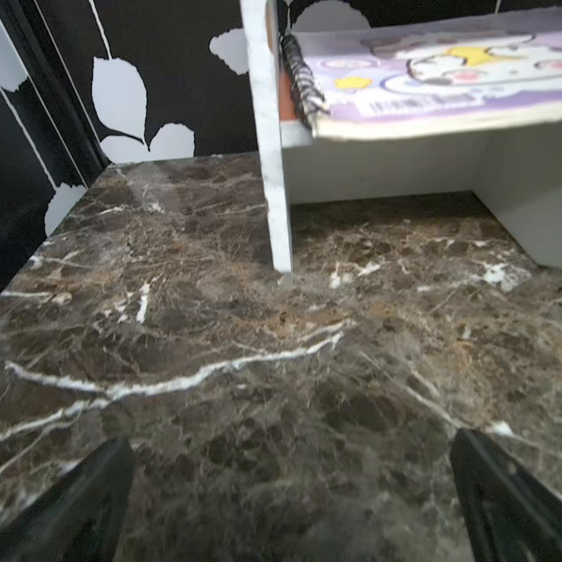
Can you tell how far the cartoon-cat notebook is from the camera (cm)? Tell me briefly. About 14.3 cm from the camera.
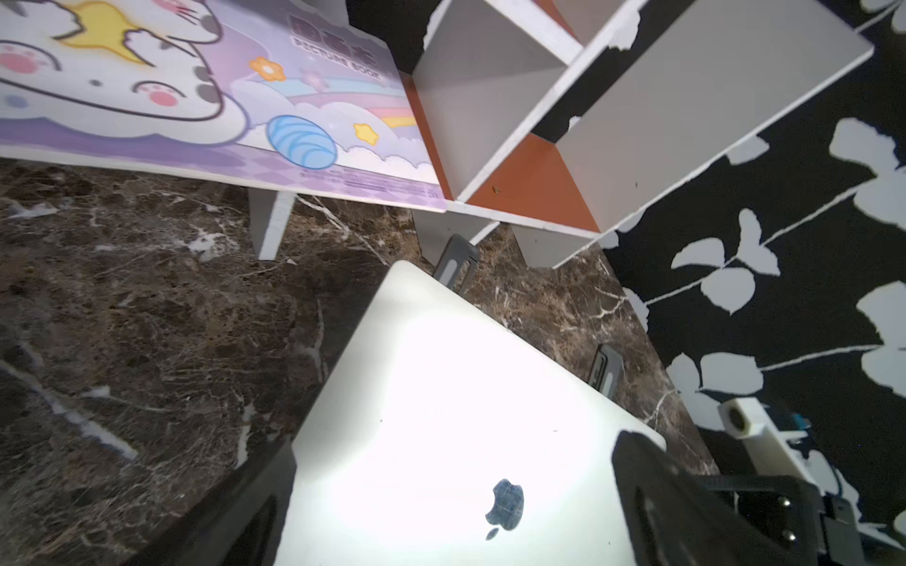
Can you tell how far the pastel cat notebook is from the camera (cm)? Tell me briefly. About 18.3 cm from the camera.
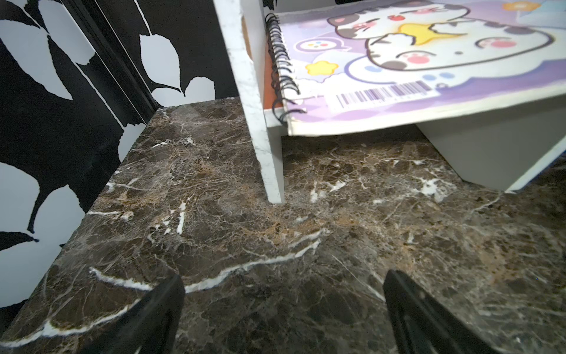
Can you tell how far the pastel cat notebook is from the camera (cm)? Tell me briefly. About 10.8 cm from the camera.
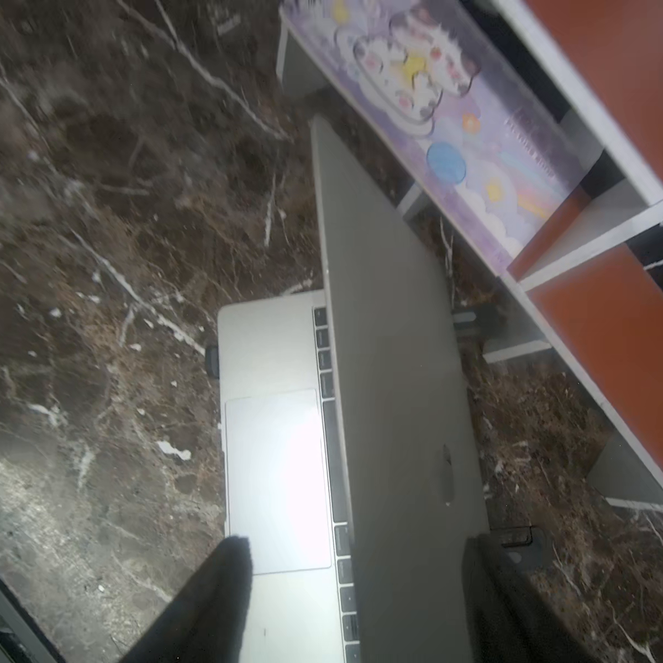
Can you tell how far the pastel cat notebook is from the camera (cm)? Tell me briefly. About 34.9 cm from the camera.
